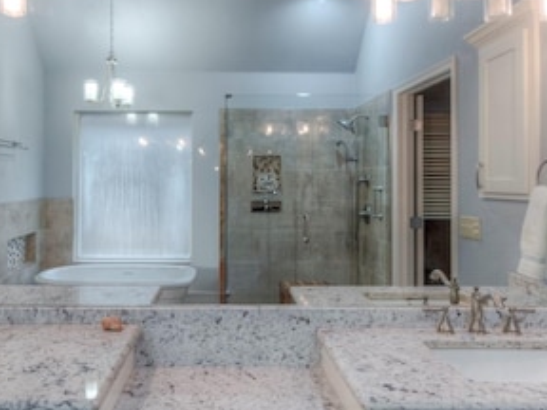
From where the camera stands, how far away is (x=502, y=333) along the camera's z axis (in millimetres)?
1843

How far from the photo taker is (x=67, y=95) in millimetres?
1857

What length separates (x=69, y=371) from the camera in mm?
1328

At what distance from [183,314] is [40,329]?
0.45 metres

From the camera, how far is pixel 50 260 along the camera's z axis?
1.87m

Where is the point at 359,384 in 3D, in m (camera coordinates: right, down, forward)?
(0.19, 0.41, 1.33)

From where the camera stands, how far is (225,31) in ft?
6.08

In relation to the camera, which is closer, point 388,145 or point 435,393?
point 435,393

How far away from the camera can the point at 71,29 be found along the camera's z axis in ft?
5.83

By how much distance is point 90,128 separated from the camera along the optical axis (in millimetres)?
1891

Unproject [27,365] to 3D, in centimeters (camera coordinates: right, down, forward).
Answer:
(-62, 40, 136)

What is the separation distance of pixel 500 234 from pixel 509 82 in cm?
50

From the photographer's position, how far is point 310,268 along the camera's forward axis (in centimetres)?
194

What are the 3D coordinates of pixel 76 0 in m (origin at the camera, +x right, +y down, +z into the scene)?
(-0.65, -0.68, 1.75)

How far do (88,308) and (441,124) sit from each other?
1.33m

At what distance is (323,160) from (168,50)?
2.14ft

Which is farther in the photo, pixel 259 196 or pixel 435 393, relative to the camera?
pixel 259 196

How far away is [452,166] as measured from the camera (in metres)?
1.96

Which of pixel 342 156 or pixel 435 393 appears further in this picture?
pixel 342 156

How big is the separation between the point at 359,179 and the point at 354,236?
20cm

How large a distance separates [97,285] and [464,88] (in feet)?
4.63
